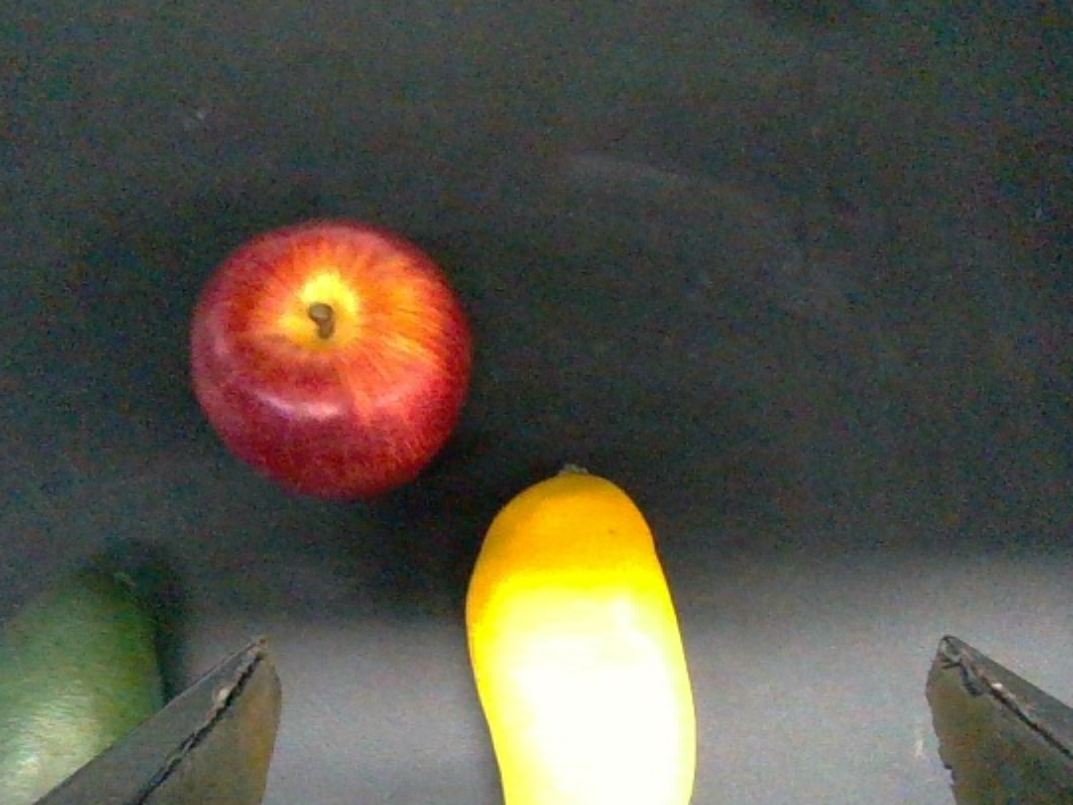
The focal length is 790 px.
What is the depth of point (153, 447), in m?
0.256
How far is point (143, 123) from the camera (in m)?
0.288
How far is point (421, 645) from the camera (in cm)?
24.8
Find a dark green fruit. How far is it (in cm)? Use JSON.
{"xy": [30, 710], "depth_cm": 19.5}
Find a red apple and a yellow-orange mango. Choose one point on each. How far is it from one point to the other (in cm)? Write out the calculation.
Red apple: at (328, 355), depth ≈ 21.4 cm
Yellow-orange mango: at (586, 692), depth ≈ 20.2 cm
Offset in the image plane ≈ 11.2 cm
Depth offset = 21.4 - 20.2 = 1.2 cm
Straight-line distance = √(offset in the image plane² + depth offset²) = √(11.2² + 1.2²) = 11.3 cm
